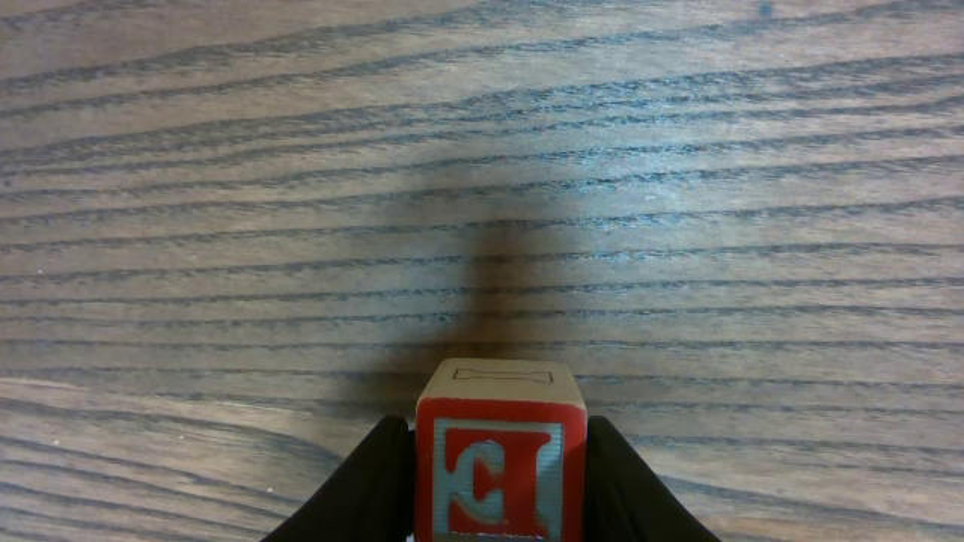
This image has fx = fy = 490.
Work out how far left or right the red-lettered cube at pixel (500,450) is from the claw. 0.4cm to the right
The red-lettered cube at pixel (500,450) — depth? 7.9cm
